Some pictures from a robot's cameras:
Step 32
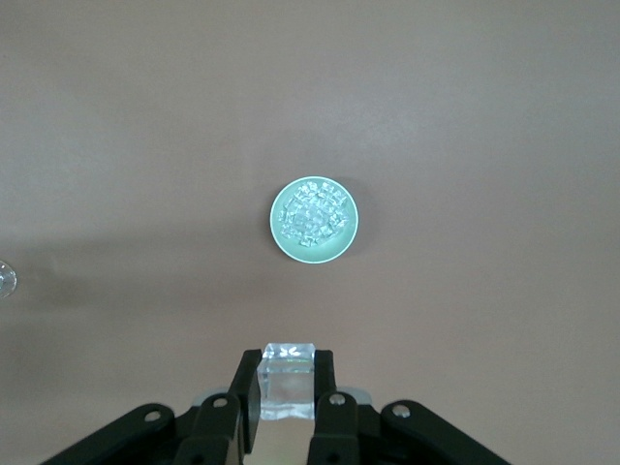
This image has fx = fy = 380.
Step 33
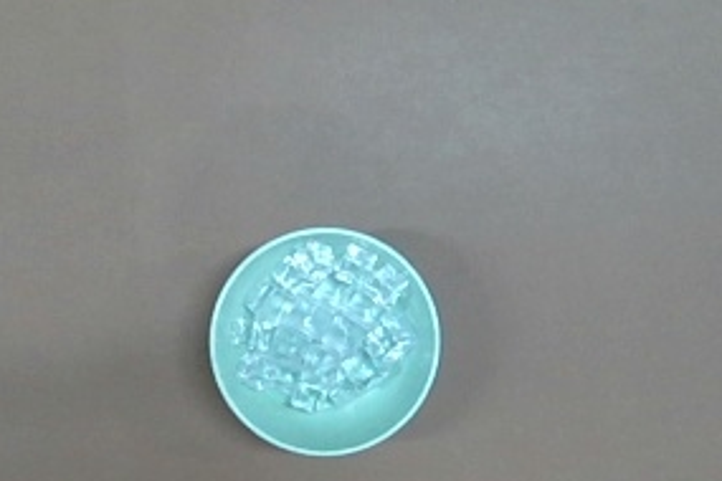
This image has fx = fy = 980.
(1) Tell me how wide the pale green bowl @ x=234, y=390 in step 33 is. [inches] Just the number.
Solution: 5.4
